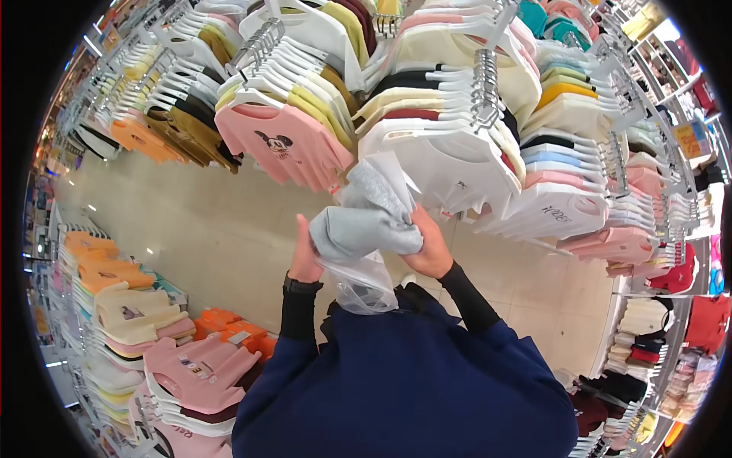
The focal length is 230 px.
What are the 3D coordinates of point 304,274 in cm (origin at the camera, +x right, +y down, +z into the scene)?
(-13.2, 6.2, 37.1)

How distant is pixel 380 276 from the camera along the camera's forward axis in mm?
459

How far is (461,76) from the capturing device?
0.46 metres

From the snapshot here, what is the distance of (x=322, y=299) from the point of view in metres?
0.74

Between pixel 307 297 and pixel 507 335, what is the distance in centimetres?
38.4

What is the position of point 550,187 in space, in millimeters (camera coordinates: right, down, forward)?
(463, -139, 514)

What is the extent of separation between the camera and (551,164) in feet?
1.74

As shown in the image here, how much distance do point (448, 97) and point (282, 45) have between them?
0.49 meters

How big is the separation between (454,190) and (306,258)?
0.55 meters

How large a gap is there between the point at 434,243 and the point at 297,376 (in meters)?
0.30

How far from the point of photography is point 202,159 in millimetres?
956

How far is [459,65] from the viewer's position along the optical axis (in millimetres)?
477

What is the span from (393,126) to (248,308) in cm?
186.8

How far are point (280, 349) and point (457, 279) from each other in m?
0.37

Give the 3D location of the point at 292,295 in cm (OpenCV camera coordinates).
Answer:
(-15.5, 9.9, 37.2)

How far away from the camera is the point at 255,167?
1.55m

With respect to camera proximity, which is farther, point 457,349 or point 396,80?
point 396,80

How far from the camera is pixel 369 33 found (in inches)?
20.67

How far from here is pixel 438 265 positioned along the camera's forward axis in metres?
0.36
